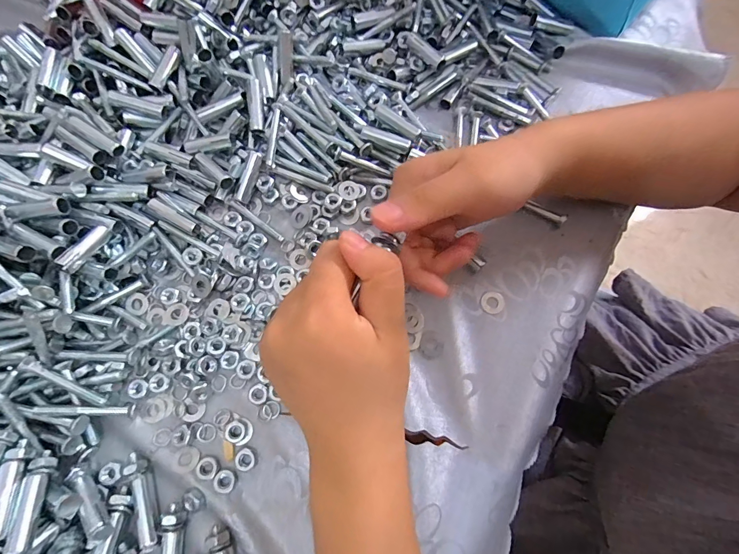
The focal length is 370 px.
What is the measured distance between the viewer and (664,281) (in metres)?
1.069

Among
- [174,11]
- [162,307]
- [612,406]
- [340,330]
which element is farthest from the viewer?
[612,406]

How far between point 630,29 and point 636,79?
0.064m

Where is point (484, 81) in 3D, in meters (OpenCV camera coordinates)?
(0.098, -0.167, 0.315)

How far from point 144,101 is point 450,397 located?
32.2 centimetres

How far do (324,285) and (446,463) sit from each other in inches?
5.99

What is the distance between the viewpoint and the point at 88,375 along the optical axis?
0.813 ft

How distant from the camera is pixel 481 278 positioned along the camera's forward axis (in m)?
0.273

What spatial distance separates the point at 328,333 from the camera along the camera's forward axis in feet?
0.502

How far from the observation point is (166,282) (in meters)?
0.277

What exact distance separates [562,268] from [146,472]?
316 mm

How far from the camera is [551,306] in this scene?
0.876ft

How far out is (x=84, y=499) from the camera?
21.9 centimetres

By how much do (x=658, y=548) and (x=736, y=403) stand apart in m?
0.113

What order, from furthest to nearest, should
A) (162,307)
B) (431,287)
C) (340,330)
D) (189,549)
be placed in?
(162,307), (189,549), (431,287), (340,330)

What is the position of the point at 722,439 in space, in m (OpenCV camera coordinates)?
(0.222, 0.102, 0.232)

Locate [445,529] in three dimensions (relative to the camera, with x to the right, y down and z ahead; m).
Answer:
(0.046, 0.153, 0.224)

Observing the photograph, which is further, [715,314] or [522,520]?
[715,314]

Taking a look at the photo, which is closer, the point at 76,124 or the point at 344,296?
the point at 344,296

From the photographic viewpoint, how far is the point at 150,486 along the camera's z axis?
0.764 feet

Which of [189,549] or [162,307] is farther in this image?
[162,307]

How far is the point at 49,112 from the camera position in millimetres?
289

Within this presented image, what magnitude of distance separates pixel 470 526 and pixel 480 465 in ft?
0.115
